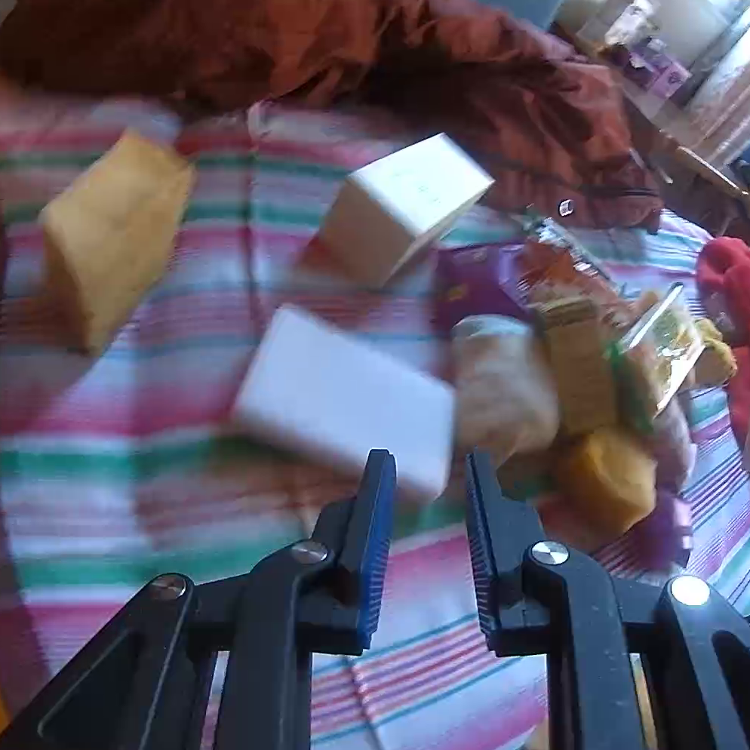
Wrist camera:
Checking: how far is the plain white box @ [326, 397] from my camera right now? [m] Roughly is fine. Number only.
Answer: 0.19
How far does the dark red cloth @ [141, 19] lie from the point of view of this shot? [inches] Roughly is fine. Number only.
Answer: 7
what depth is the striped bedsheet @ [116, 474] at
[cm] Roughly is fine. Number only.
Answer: 15
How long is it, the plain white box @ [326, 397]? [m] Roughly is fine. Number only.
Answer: 0.10
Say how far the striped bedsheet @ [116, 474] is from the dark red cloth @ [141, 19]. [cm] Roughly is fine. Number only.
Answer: 25
